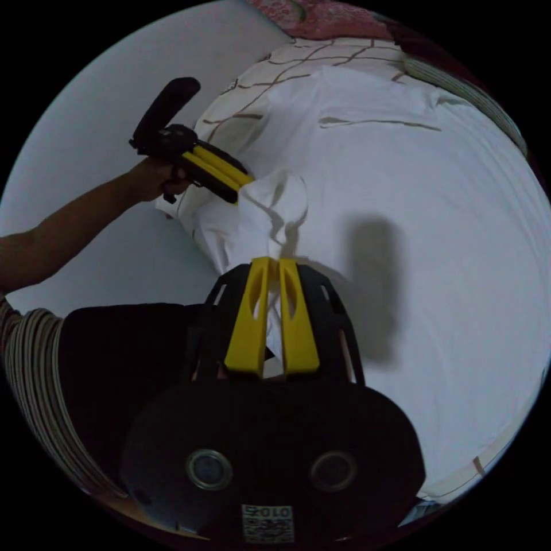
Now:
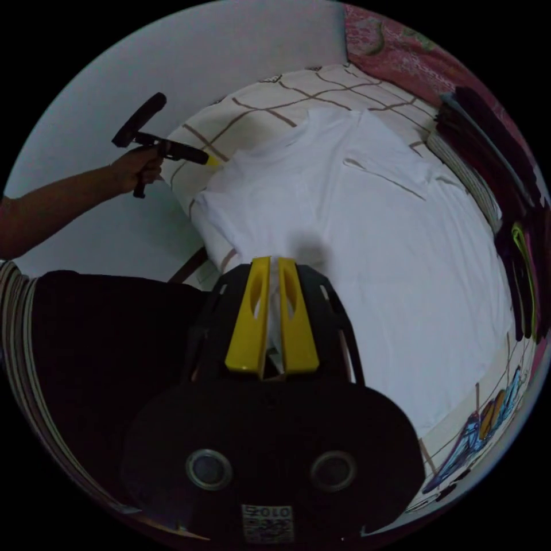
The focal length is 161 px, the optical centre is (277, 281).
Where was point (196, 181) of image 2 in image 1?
[197, 203]
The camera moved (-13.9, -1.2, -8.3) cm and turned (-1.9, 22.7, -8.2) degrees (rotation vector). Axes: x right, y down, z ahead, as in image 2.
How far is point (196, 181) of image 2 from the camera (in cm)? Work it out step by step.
Match in image 1: (197, 203)
Lens distortion: too large to triangulate
Depth: about 41.5 cm
